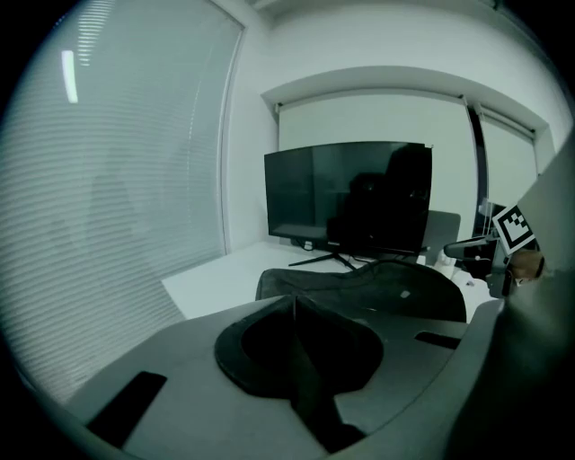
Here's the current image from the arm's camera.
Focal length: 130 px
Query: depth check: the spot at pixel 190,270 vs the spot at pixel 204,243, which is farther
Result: The spot at pixel 204,243, I'd say.
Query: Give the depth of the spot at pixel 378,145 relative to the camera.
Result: The camera is 13.1 inches from the spot at pixel 378,145.
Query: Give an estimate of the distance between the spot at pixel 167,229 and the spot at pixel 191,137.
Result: About 15.8 inches.
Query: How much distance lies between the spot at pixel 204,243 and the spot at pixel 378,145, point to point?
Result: Looks like 30.6 inches.
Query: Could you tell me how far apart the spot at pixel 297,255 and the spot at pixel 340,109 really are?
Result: 34.7 inches
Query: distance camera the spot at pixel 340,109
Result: 24.5 inches from the camera.
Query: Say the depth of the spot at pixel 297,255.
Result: Close to 24.8 inches.
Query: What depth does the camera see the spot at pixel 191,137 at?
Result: Estimated at 17.3 inches.
